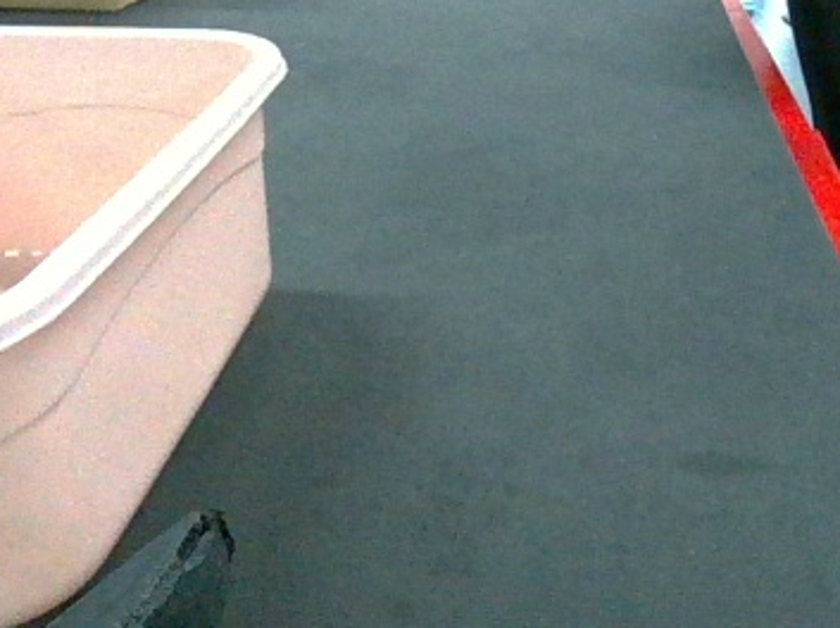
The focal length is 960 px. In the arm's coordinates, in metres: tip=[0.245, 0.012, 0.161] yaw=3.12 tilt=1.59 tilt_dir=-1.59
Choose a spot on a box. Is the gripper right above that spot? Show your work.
Box: at (5, 377)
Where the gripper would land: below the picture
Gap right in the picture ≈ -0.167 m
Gap up in the picture ≈ 0.162 m
Picture right, in the arm's axes = (cos(yaw), sin(yaw)) = (cos(3.12), sin(3.12)) = (-1.000, 0.022)
Picture up, in the arm's axes = (-sin(yaw), cos(yaw)) = (-0.022, -1.000)
Move = gap right × picture right + gap up × picture up = -0.167 × (-1.000, 0.022) + 0.162 × (-0.022, -1.000) = (0.163, -0.166) m
Goal = tip + move = (0.245, 0.012) + (0.163, -0.166) = (0.408, -0.154) m
Length of the move = √(0.163² + (-0.166)²) = 0.233 m
Lined up (within 0.02 m)? 0.233 ≥ 0.02, so no
